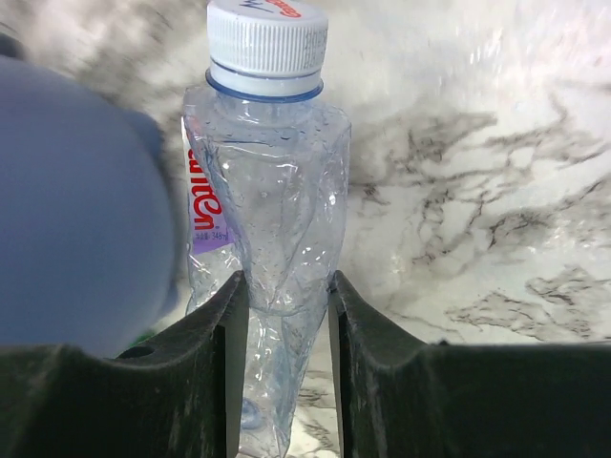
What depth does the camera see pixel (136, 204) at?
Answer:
It's roughly 204 millimeters from the lens.
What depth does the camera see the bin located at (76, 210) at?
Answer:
It's roughly 170 millimeters from the lens.
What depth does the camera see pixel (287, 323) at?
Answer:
It's roughly 155 millimeters from the lens.
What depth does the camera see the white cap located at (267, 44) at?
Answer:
It's roughly 117 millimeters from the lens.
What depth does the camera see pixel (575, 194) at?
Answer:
It's roughly 162 millimeters from the lens.
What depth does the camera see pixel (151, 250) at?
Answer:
It's roughly 215 millimeters from the lens.
